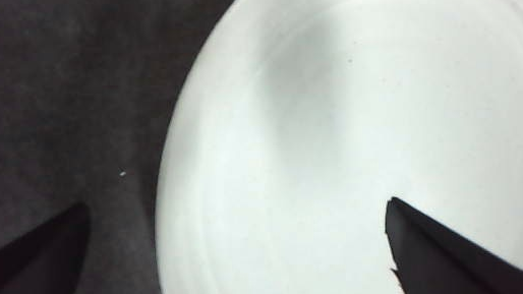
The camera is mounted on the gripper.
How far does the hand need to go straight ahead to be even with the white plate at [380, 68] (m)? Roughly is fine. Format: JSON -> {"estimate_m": 0.07}
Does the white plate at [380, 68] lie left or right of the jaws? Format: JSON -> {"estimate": "right"}
